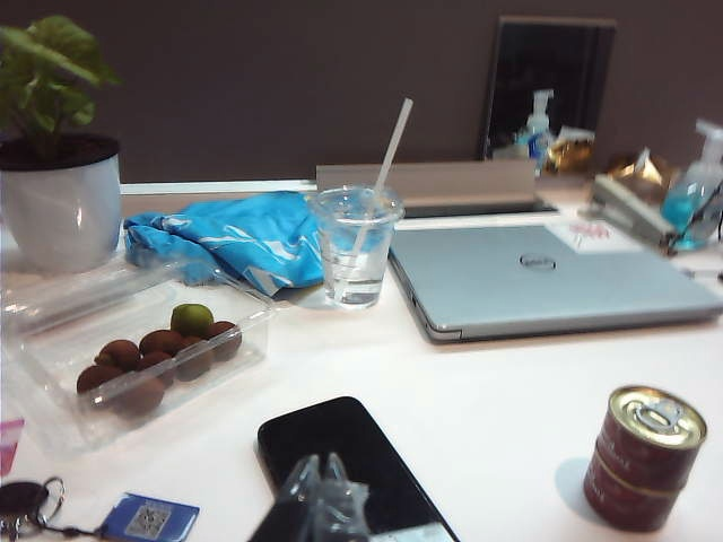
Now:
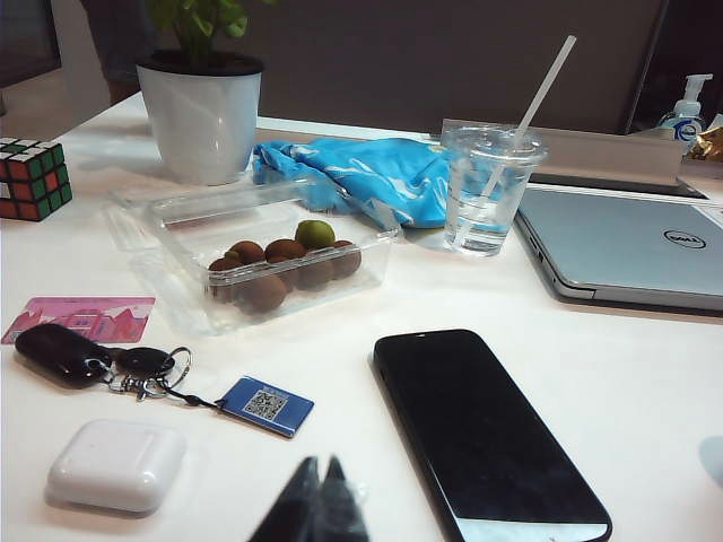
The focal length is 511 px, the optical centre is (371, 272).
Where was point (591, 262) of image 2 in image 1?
[457, 302]
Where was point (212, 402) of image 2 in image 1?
[92, 530]
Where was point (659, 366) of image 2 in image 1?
[519, 396]
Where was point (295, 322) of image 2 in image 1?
[177, 419]
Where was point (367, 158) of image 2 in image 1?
[242, 221]
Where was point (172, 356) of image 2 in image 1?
[45, 486]
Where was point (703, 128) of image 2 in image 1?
[553, 139]
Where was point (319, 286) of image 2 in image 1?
[200, 374]
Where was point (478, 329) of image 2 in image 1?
[359, 392]
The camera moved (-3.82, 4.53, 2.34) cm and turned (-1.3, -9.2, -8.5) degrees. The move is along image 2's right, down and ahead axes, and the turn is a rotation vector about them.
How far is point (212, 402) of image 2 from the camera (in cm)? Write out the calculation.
Same point in image 1: (92, 530)
Lens distortion: small
With the camera's turn undone = (92, 530) rotated by (1.3, 9.2, 8.5) degrees = (162, 463)
Shift in y = 463 - 402 = 61 px
Pixels from centre = 463 - 272 = 191 px
Depth = (focal length × move down - pixels from centre × move ahead) / shift = (511 × 4.53 - 191 × 2.34) / 61 = (2314.83 - 446.94) / 61 = 1867.89 / 61 = 30.6 cm
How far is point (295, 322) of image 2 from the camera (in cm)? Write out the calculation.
Same point in image 1: (177, 419)
Lens distortion: small
With the camera's turn undone = (177, 419) rotated by (1.3, 9.2, 8.5) degrees = (249, 377)
Shift in y = 377 - 322 = 55 px
Pixels from centre = 377 - 272 = 105 px
Depth = (focal length × move down - pixels from centre × move ahead) / shift = (511 × 4.53 - 105 × 2.34) / 55 = (2314.83 - 245.7) / 55 = 2069.13 / 55 = 37.6 cm
